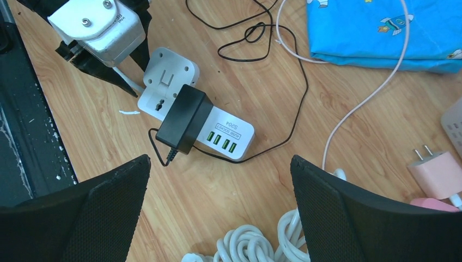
Operator: Camera's-eye view: which sideways move, right or left, would carry the gripper clear of the plug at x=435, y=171?
(1) left (2) right
Robot: (1)
Operator: During a left-to-right gripper sweep in the camera's view, is the plug reached after or before the gripper's present spot?
(1) after (2) before
Robot: (1)
